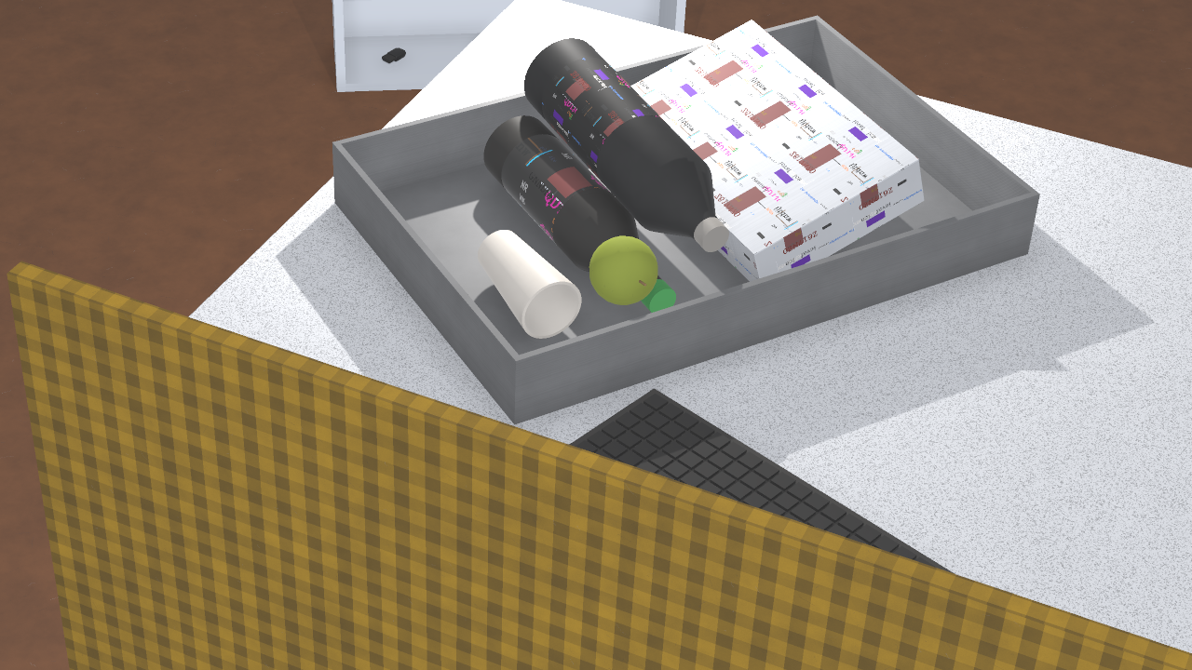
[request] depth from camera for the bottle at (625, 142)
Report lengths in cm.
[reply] 212 cm
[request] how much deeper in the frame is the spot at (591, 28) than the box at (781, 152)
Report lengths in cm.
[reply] 35 cm
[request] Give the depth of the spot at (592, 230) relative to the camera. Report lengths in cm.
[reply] 212 cm
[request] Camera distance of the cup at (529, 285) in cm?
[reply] 205 cm
